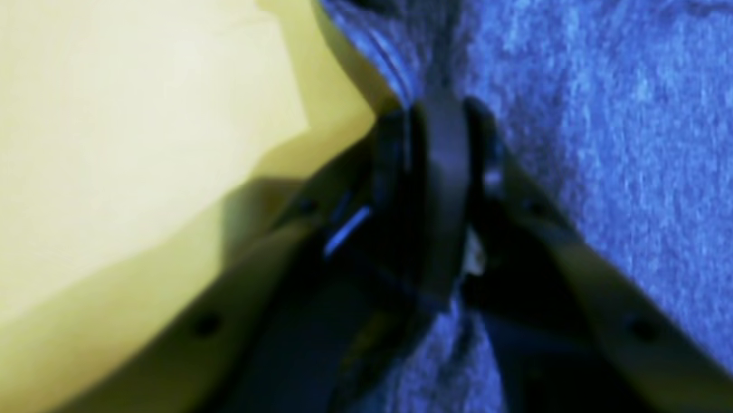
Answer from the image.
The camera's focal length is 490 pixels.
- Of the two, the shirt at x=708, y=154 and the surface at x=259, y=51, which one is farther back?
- The shirt at x=708, y=154.
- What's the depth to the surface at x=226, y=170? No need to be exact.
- Roughly 12 cm.
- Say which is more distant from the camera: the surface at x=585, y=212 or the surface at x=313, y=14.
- The surface at x=585, y=212.
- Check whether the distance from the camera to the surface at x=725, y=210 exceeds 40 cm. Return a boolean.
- False
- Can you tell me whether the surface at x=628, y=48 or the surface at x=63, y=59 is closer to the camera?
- The surface at x=63, y=59.
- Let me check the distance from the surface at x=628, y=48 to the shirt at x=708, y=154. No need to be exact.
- Roughly 6 cm.
